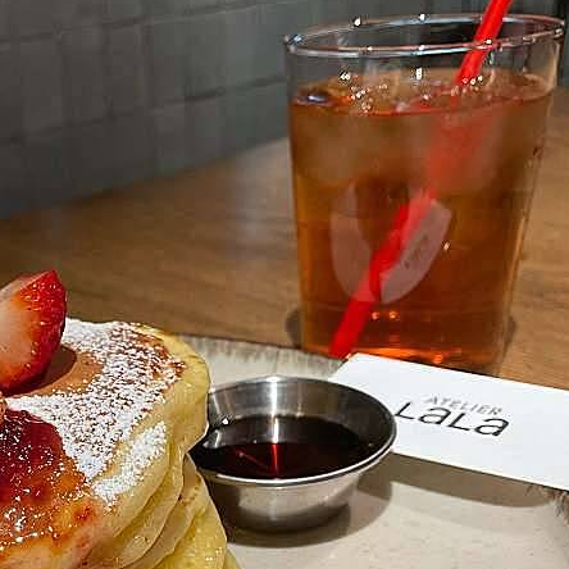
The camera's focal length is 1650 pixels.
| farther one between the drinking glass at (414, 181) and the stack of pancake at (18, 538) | the drinking glass |
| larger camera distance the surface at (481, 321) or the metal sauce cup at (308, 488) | the surface at (481, 321) |
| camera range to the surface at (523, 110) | 505 mm |
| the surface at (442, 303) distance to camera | 534 mm |
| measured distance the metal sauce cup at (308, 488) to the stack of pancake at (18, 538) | 105 mm |
